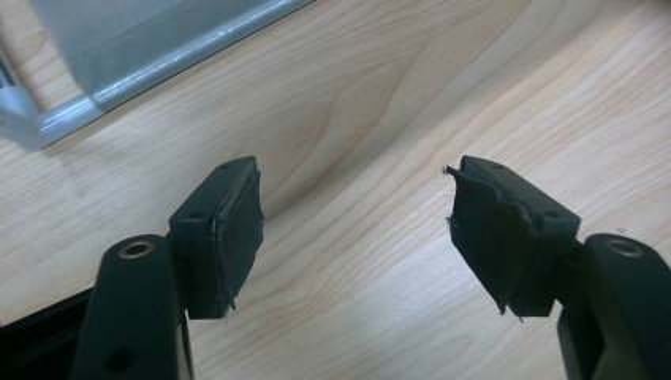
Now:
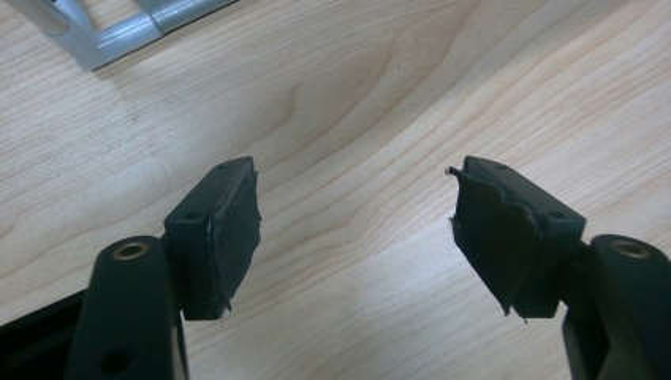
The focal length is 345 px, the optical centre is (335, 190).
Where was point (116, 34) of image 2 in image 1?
[58, 116]
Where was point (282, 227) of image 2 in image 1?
hidden
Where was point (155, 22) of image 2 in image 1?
[96, 103]
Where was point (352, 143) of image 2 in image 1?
[295, 204]
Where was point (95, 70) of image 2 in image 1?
[42, 149]
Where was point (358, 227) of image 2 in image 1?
[304, 287]
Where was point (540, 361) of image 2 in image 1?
out of view
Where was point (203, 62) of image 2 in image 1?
[147, 134]
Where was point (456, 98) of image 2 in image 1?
[397, 154]
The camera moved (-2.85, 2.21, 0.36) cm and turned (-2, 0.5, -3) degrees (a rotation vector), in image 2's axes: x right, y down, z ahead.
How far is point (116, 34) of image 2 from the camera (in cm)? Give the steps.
Same point in image 1: (58, 116)
Lens distortion: small
With the camera's turn undone = (58, 116) rotated by (2, -0.5, 3) degrees = (55, 88)
Shift in x = 55 − 116 = -61 px
Pixels from centre = 55 − 335 = -280 px
Depth = (focal length × move right − pixels from centre × move ahead) ÷ shift = (345 × (-2.85) − (-280) × 0.36) ÷ (-61) = (-983.25 − (-100.8)) ÷ (-61) = -882.45 ÷ (-61) = 14.5 cm
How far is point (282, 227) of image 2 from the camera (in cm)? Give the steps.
Same point in image 1: hidden, so can't triangulate
Depth ≈ 15.5 cm
